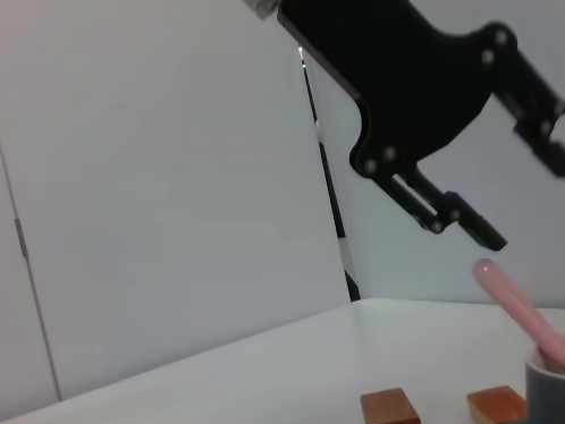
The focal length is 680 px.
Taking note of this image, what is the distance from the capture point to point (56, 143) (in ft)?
2.669

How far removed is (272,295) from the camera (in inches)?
36.52

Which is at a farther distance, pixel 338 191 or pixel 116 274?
pixel 338 191

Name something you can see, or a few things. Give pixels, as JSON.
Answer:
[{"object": "pink spoon", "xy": [513, 308]}]

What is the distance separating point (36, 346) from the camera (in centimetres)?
79.2

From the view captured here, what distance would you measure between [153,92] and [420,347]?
453 millimetres

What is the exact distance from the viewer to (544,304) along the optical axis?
0.734 m

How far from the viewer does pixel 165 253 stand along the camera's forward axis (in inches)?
34.05

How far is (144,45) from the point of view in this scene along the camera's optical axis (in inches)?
34.10

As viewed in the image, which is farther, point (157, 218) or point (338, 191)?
point (338, 191)

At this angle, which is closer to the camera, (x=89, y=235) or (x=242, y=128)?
(x=89, y=235)

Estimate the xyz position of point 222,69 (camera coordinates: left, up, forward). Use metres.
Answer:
(0.079, 0.189, 0.912)

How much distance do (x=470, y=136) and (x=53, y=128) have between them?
0.480 metres

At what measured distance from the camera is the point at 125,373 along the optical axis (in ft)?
2.731

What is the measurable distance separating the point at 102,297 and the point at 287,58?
0.409 meters

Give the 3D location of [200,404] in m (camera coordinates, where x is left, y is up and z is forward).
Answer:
(0.077, -0.180, 0.641)

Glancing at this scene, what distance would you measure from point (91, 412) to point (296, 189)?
40.6 centimetres

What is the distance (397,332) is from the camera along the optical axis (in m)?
0.759
